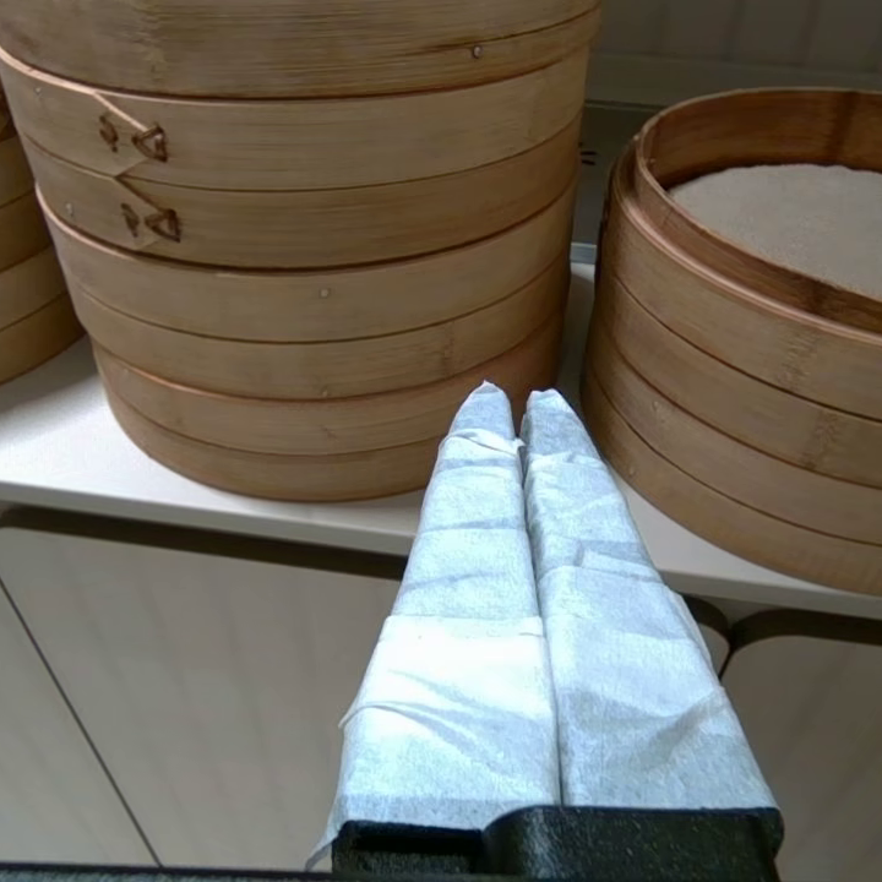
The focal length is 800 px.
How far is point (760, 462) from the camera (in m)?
0.35
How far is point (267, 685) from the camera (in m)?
0.52
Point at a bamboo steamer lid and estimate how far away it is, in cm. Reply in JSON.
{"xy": [169, 47], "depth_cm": 28.1}
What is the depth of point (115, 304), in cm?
37.3
